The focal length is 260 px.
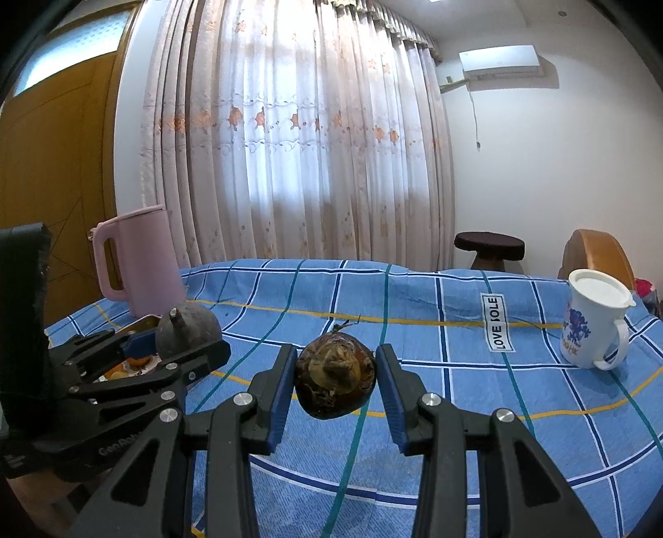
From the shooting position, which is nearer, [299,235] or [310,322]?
[310,322]

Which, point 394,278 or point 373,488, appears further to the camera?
point 394,278

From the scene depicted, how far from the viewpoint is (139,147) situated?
2.266 ft

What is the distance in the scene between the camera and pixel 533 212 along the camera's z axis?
1668mm

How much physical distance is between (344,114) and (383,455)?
154.5 cm

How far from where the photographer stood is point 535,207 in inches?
64.67

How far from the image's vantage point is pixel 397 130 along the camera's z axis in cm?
158.4

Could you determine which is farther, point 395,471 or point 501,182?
point 501,182

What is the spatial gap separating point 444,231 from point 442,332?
213.0 centimetres

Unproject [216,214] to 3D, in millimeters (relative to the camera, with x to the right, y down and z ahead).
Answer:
(-517, -308, 1002)

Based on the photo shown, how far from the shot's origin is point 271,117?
1076 millimetres

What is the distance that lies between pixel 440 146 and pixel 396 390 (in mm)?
2419

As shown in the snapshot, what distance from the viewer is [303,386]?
107mm

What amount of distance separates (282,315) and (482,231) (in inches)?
84.08

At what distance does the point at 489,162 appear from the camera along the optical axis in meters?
1.82

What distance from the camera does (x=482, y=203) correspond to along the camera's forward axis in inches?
79.22

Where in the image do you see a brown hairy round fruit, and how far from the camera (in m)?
(335, 381), 0.102 m

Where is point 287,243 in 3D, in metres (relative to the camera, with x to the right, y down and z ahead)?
(-0.249, -0.220, 1.320)
